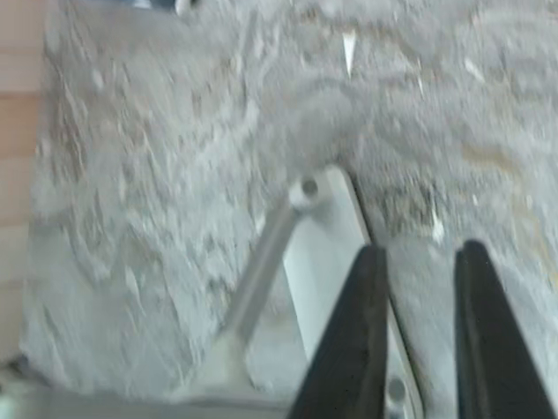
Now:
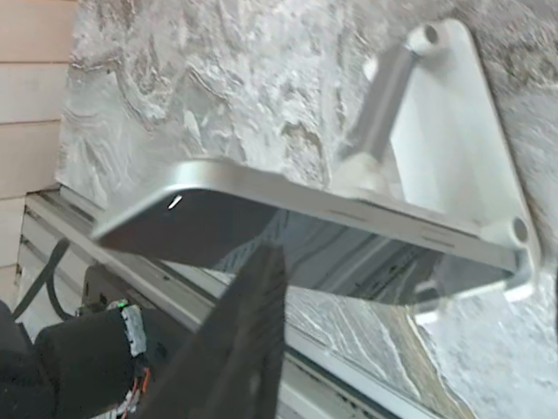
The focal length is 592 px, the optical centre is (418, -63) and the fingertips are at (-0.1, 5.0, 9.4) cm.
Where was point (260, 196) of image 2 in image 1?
out of view
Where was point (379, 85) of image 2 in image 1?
[259, 247]
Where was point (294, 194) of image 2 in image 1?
[123, 412]
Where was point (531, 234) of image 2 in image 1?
[410, 392]
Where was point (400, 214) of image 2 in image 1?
[244, 408]
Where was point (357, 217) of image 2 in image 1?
out of view
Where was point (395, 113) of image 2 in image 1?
[272, 276]
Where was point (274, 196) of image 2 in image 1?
out of view
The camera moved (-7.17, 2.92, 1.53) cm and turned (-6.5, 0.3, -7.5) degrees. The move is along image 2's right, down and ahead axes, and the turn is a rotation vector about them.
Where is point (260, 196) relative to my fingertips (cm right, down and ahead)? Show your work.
Match in image 1: out of view, so can't triangulate
Depth ≈ 16.9 cm
Right of the camera ≈ -4.5 cm
Down from the camera ≈ 6.9 cm
Offset = (right, down, depth) − fingertips = (-4.5, 6.9, 16.9) − (-0.1, 5.0, 9.4) = (-4.4, 1.9, 7.5) cm
Between the fingers? no
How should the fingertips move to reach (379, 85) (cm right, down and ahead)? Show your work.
Match in image 1: (259, 247)
Lens distortion: small
Corrected for the turn = (259, 247) rotated by (6.5, -0.3, 7.5) degrees = (230, 144)
Disparity in x = 230 − 379 = -149 px
Pixels from centre = 230 − 418 = -188 px
Depth = (focal length × move right − pixels from centre × move ahead) ÷ disparity = (592 × (-7.17) − (-188) × 1.53) ÷ (-149) = (-4244.64 − (-287.64)) ÷ (-149) = -3957 ÷ (-149) = 26.6 cm
Right of the camera ≈ -1.7 cm
Down from the camera ≈ 6.2 cm
Offset = (right, down, depth) − fingertips = (-1.7, 6.2, 26.6) − (-0.1, 5.0, 9.4) = (-1.6, 1.2, 17.2) cm
Between the fingers? no
